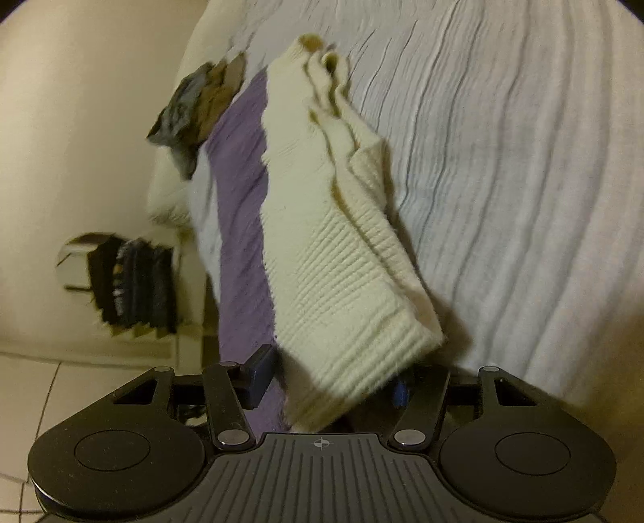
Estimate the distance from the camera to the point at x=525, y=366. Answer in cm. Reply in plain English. Its depth is about 9.3 cm.
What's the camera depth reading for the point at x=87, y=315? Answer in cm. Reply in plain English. About 119.8 cm.
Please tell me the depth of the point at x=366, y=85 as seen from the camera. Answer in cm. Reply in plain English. Roughly 19.3 cm from the viewpoint.
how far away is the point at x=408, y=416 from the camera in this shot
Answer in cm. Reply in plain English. 6.8 cm, roughly.
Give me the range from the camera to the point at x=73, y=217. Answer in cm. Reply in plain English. Its depth is about 103.8 cm.
